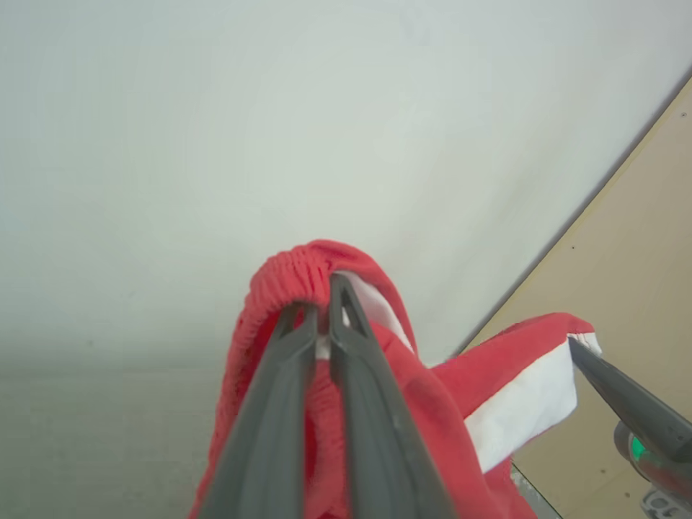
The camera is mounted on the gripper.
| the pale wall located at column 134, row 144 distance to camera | 34.3 centimeters. |
